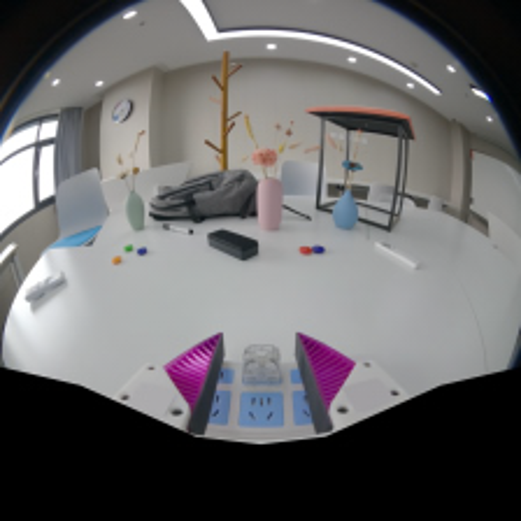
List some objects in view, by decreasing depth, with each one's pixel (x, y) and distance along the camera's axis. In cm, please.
1. white chair: [298, 177], 157.4 cm
2. white chair: [115, 191], 143.7 cm
3. gray backpack: [226, 191], 69.1 cm
4. blue vase: [345, 212], 60.9 cm
5. green vase: [133, 203], 60.1 cm
6. pink vase: [268, 191], 55.3 cm
7. black case: [236, 245], 43.4 cm

